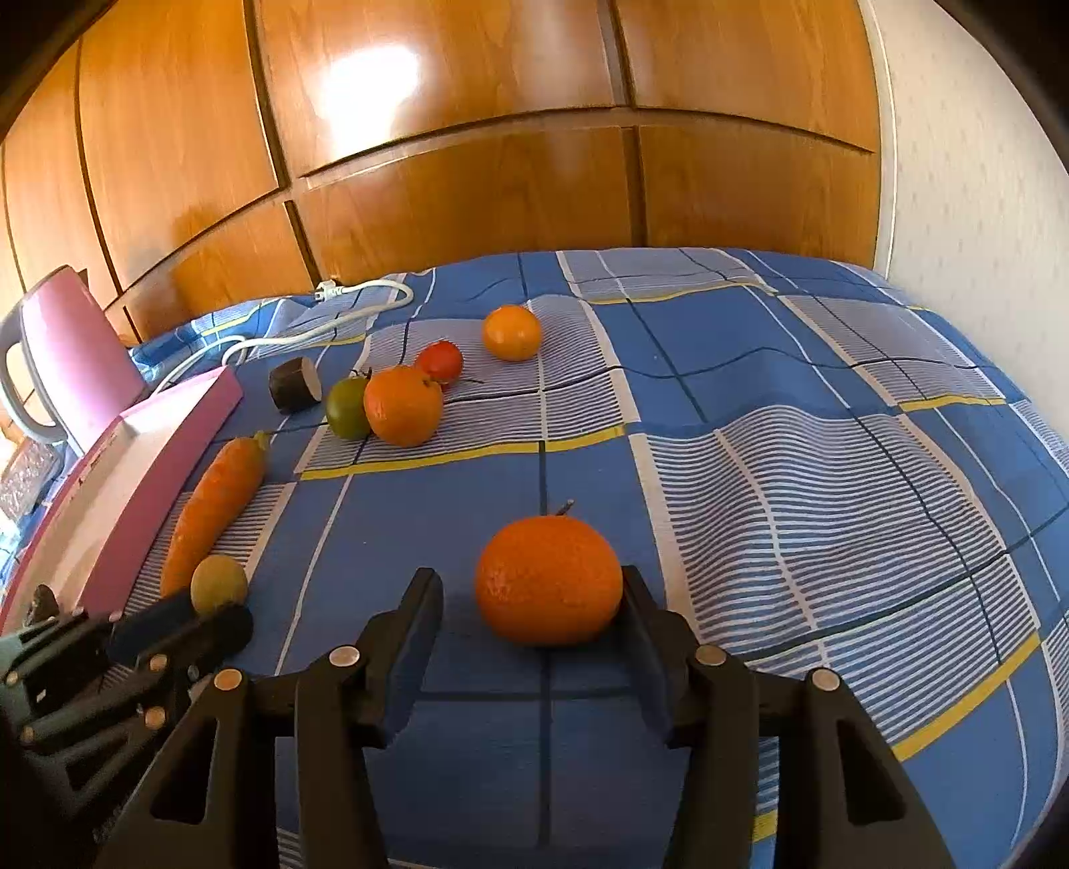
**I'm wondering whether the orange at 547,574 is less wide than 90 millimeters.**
yep

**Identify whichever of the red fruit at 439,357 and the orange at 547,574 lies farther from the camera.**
the red fruit

